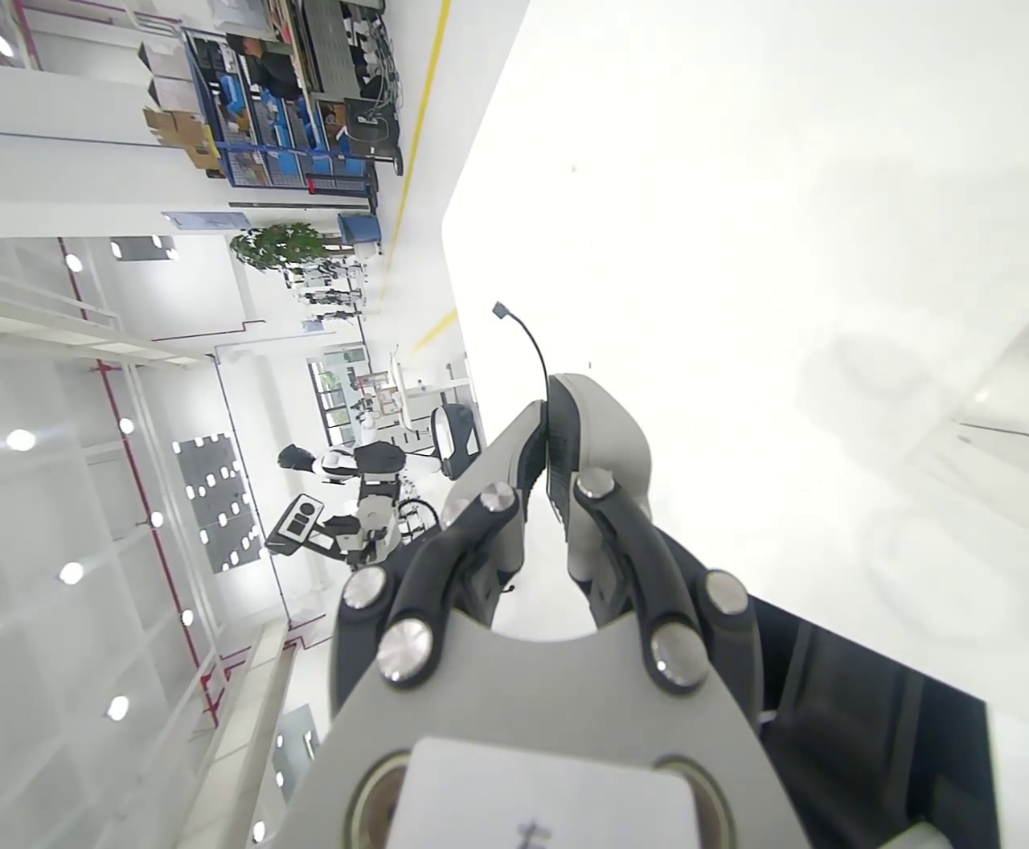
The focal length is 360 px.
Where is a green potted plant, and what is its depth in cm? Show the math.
Location: (280, 246)
Opposite edges: (274, 225), (282, 270)
Size in pixels = √((282 − 274)² + (270 − 225)²) = 46 px
Actual size ≈ 60.5 cm
Distance = focal length × actual size ÷ size in pixels = 360 × 60.5 ÷ 46 = 473.5 cm
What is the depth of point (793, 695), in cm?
60.4
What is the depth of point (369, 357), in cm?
631.9
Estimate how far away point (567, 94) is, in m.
0.352
